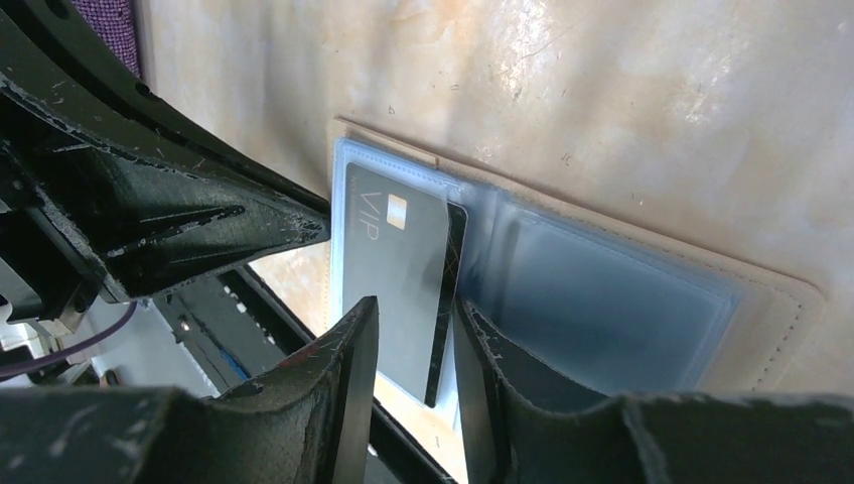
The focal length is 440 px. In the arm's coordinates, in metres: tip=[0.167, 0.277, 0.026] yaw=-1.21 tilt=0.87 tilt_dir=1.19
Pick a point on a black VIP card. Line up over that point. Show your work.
Black VIP card: at (404, 231)
Spot straight below the gripper: (429, 298)
Offset right in the picture ≈ -0.010 m
Offset up in the picture ≈ 0.023 m
Picture right, in the arm's axes = (cos(yaw), sin(yaw)) = (cos(-1.21), sin(-1.21)) = (0.353, -0.936)
Picture up, in the arm's axes = (-sin(yaw), cos(yaw)) = (0.936, 0.353)
Move = offset right * picture right + offset up * picture up = -0.010 * (0.353, -0.936) + 0.023 * (0.936, 0.353) = (0.018, 0.017) m
Goal = tip + move = (0.167, 0.277) + (0.018, 0.017) = (0.185, 0.294) m
Distance to move = sqrt(0.018^2 + 0.017^2) = 0.025 m
Lined up before moving (within 0.02 m)? 0.025 >= 0.02, so no
